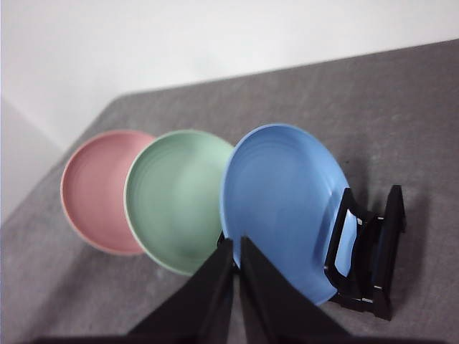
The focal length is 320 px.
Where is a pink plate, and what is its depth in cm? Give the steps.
Position in the image: (96, 170)
Endpoints: (98, 248), (110, 131)
Size in the image = √((110 − 98)² + (248 − 131)²) = 118 px
True size ≈ 18.4 cm
Distance = focal length × true size ÷ size in the image = 320 × 18.4 ÷ 118 = 49.9 cm
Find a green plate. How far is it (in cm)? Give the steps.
Position in the image: (174, 177)
Endpoints: (164, 266), (184, 130)
Size in the image = √((184 − 164)² + (266 − 130)²) = 137 px
True size ≈ 18.4 cm
Distance = focal length × true size ÷ size in the image = 320 × 18.4 ÷ 137 = 43.0 cm
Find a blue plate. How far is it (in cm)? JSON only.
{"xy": [284, 184], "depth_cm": 34.2}
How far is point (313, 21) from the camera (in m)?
0.646
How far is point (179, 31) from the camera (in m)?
0.781
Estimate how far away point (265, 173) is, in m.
0.323
